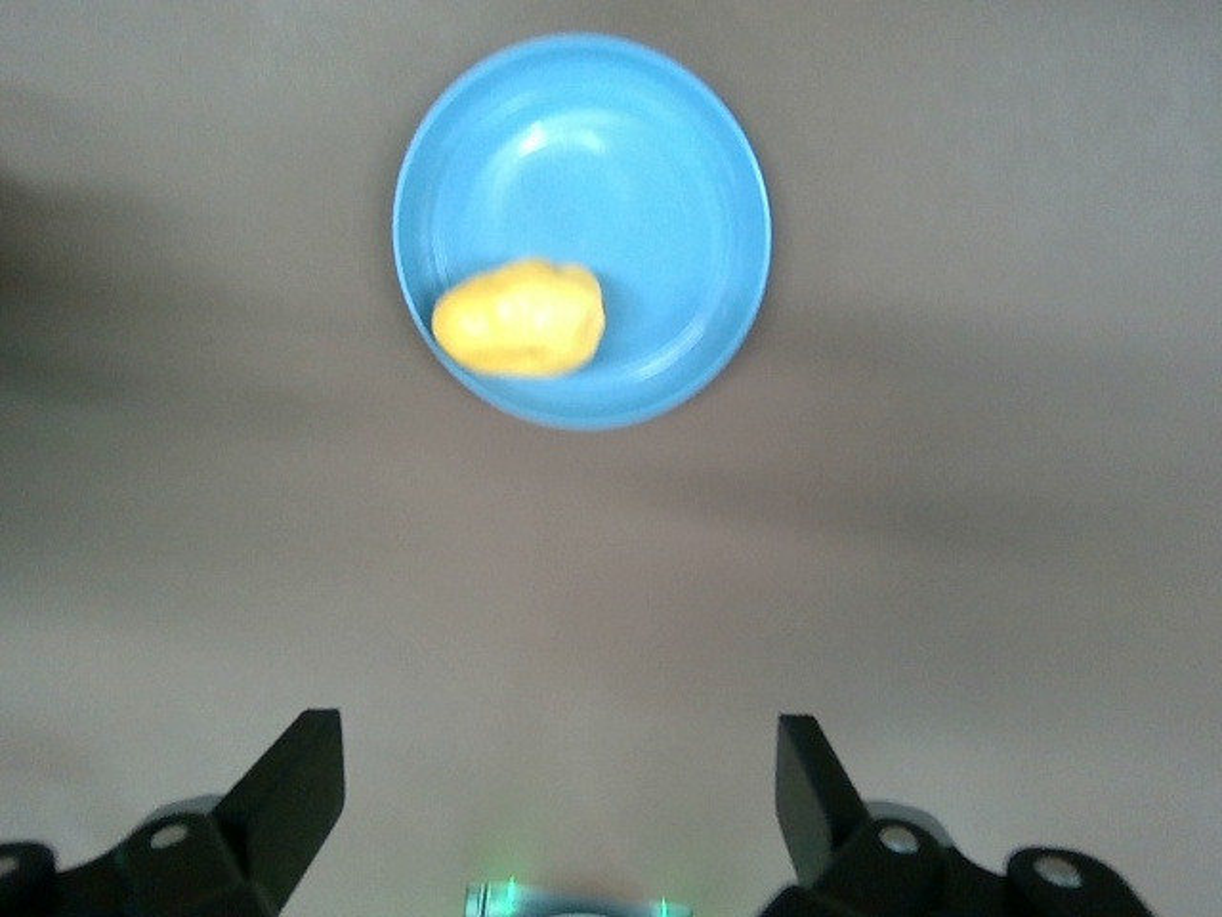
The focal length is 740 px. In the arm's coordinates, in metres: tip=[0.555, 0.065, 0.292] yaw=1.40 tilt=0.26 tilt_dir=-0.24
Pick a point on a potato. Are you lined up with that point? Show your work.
Potato: at (522, 318)
Going straight down, the gripper lands at: (600, 382)
Error right in the picture ~ -0.037 m
Error up in the picture ~ 0.046 m
Picture right, in the arm's axes = (cos(yaw), sin(yaw)) = (cos(1.40), sin(1.40)) = (0.170, 0.985)
Picture up, in the arm's axes = (-sin(yaw), cos(yaw)) = (-0.985, 0.170)
Move = error right * picture right + error up * picture up = -0.037 * (0.170, 0.985) + 0.046 * (-0.985, 0.170) = (-0.052, -0.029) m
Target = tip + move = (0.555, 0.065) + (-0.052, -0.029) = (0.503, 0.036) m
Length of the move = sqrt((-0.052)**2 + (-0.029)**2) = 0.060 m
Lined up (within 0.02 m)? 0.060 >= 0.02, so no
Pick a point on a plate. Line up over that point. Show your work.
Plate: at (650, 172)
Going straight down, the gripper lands at: (600, 382)
Error right in the picture ~ 0.028 m
Error up in the picture ~ 0.114 m
Picture right, in the arm's axes = (cos(yaw), sin(yaw)) = (cos(1.40), sin(1.40)) = (0.170, 0.985)
Picture up, in the arm's axes = (-sin(yaw), cos(yaw)) = (-0.985, 0.170)
Move = error right * picture right + error up * picture up = 0.028 * (0.170, 0.985) + 0.114 * (-0.985, 0.170) = (-0.108, 0.047) m
Target = tip + move = (0.555, 0.065) + (-0.108, 0.047) = (0.447, 0.112) m
Length of the move = sqrt((-0.108)**2 + 0.047**2) = 0.118 m
Lined up already (within 0.02 m)? 0.118 >= 0.02, so no
